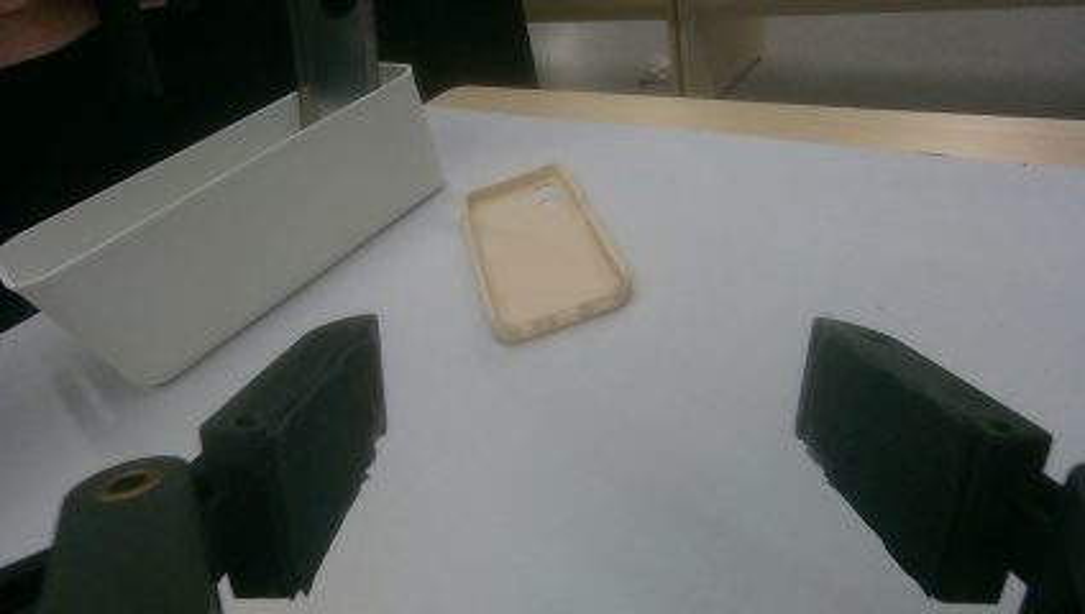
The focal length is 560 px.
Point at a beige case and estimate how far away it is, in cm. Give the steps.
Position in the image: (556, 280)
Opposite edges: (477, 273), (600, 230)
Size in the image = sqrt((600 - 477)^2 + (273 - 230)^2) = 130 px
Physical size ≈ 8.4 cm
Distance from the camera = focal length * physical size / size in the image = 560 * 8.4 / 130 = 36.2 cm
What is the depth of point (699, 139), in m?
0.419
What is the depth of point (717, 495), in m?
0.214
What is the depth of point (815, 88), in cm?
189.0
